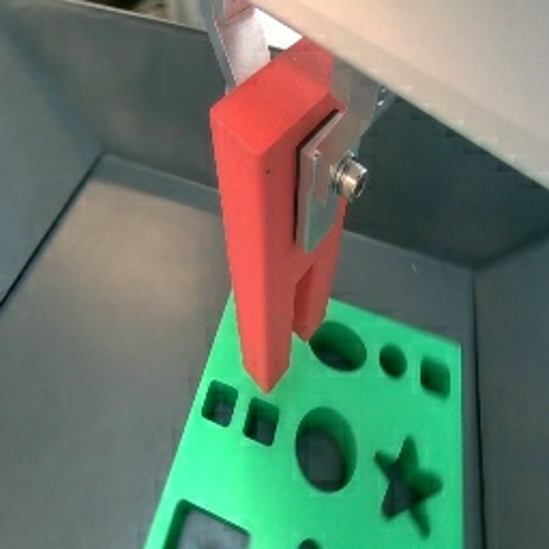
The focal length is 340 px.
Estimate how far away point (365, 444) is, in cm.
28.4
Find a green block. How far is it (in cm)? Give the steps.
Location: (389, 404)
Edges: (187, 423), (460, 423)
Size in the image = 460 − 187 = 273 px
Real size ≈ 23.9 cm
Depth = focal length × real size / size in the image = 340 × 23.9 / 273 = 29.8 cm
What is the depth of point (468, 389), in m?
0.357
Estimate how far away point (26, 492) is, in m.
0.306
